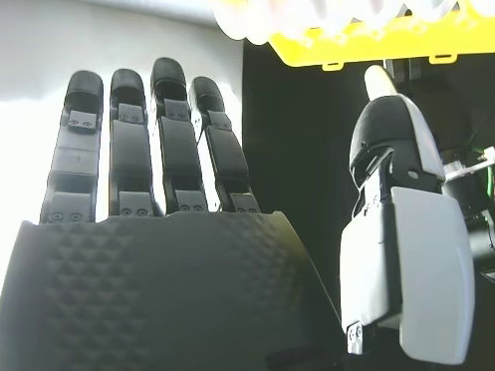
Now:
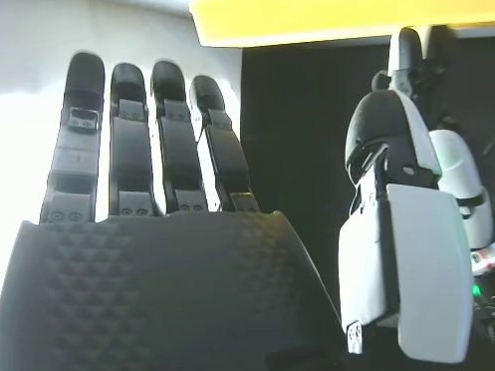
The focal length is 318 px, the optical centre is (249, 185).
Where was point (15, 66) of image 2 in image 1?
[17, 73]
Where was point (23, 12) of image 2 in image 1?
[24, 19]
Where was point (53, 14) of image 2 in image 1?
[54, 21]
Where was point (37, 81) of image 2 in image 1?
[39, 88]
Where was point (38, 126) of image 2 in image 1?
[41, 132]
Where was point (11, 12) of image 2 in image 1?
[13, 20]
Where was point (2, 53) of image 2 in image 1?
[4, 61]
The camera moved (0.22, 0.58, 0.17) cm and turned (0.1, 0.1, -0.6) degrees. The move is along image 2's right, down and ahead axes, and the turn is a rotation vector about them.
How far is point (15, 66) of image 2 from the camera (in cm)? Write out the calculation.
Same point in image 1: (17, 73)
Lens distortion: too large to triangulate
Estimated depth ≈ 34.8 cm
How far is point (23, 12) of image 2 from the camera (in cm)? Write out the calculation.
Same point in image 1: (24, 19)
Lens distortion: too large to triangulate
Estimated depth ≈ 35.0 cm
